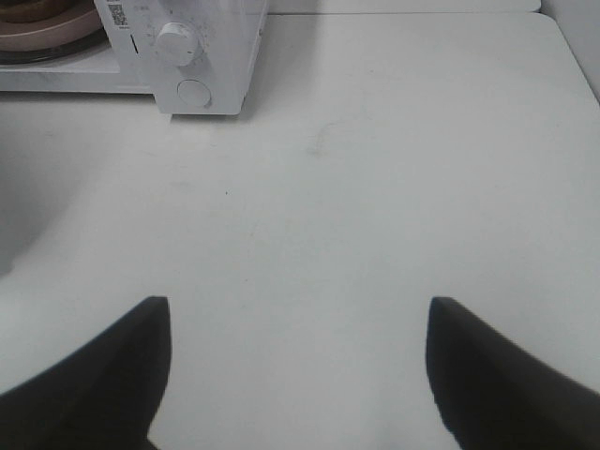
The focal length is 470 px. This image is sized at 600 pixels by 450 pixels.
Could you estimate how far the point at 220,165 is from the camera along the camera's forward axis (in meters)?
0.49

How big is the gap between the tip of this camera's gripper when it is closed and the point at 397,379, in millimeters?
246

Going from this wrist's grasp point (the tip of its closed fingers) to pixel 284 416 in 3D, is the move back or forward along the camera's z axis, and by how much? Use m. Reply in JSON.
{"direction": "forward", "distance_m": 0.205}

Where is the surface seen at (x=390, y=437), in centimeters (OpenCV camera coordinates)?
(6.0, 15.3, 31.3)

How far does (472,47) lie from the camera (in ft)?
1.99

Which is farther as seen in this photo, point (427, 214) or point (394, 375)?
point (427, 214)

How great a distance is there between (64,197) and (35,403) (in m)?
0.45

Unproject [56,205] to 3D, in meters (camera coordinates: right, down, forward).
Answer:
(-0.240, -0.001, 0.466)

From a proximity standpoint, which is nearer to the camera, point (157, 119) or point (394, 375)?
point (394, 375)

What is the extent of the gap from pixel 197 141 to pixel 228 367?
0.26m

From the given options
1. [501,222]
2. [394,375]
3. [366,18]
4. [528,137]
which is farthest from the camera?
[366,18]

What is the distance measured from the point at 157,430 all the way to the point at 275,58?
45.7cm

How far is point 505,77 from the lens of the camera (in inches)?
22.12

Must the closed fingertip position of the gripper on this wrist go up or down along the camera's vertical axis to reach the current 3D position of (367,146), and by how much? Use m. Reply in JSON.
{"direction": "up", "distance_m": 0.095}

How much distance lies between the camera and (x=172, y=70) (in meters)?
0.48

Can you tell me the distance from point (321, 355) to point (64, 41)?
454mm

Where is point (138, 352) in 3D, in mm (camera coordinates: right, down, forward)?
(-32, 29, 95)

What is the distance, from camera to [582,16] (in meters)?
0.57

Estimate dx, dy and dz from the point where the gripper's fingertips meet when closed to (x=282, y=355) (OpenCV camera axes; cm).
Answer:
(-1.3, 8.1, 23.3)

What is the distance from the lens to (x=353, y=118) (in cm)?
52.9

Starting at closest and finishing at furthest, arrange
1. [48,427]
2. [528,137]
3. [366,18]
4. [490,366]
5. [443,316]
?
[48,427] < [490,366] < [443,316] < [528,137] < [366,18]

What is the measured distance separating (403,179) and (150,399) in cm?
39.1

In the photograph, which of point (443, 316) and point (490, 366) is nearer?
point (490, 366)

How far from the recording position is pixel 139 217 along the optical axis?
0.45 metres

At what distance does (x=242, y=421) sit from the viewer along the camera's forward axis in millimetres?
325

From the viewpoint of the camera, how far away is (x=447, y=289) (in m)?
0.38

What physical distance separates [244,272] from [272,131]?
0.18 meters
